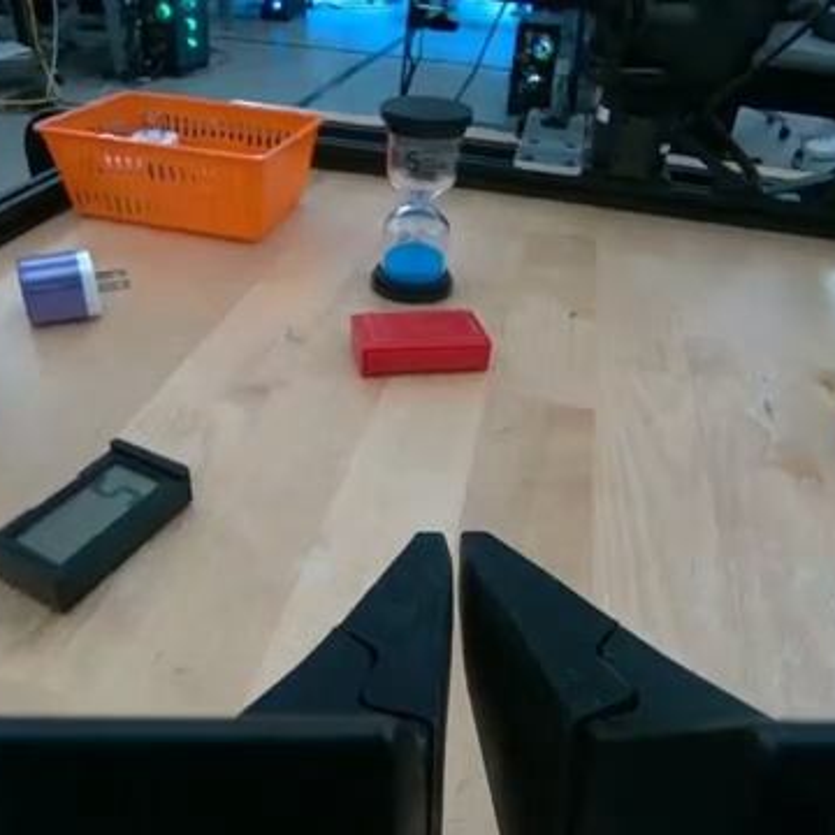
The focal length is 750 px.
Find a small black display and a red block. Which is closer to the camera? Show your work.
Small black display: pixel (66, 543), depth ≈ 23.5 cm
Red block: pixel (423, 339), depth ≈ 35.0 cm
Depths: 23.5 < 35.0
Answer: small black display
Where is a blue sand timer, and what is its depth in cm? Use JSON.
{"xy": [427, 119], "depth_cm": 35.9}
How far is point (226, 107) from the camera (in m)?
0.516
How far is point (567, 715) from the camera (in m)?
0.063
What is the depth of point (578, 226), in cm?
52.3
